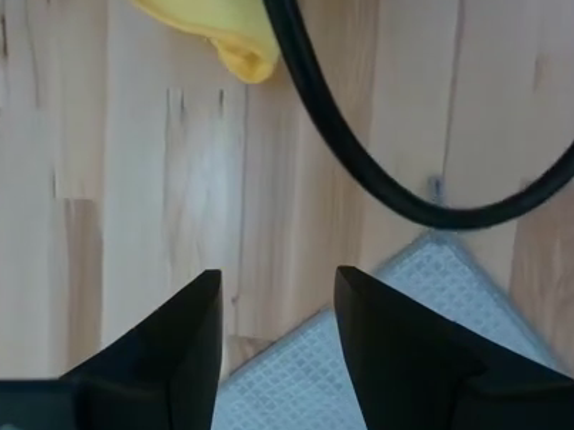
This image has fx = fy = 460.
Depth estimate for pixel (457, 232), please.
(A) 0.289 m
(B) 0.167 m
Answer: A
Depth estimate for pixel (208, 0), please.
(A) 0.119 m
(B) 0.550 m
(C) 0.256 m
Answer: C
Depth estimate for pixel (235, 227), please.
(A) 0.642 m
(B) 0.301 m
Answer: B
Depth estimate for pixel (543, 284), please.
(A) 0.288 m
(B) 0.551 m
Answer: A
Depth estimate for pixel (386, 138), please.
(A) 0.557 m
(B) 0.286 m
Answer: B
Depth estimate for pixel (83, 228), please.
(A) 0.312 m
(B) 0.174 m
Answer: A
